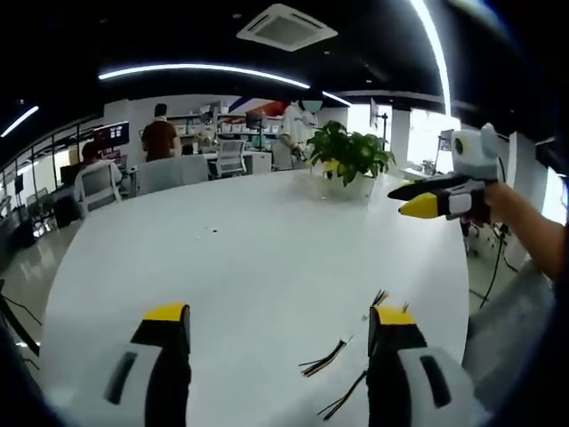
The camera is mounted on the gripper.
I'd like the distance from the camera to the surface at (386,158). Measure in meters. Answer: Approx. 0.687 m
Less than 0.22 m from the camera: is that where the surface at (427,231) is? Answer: No
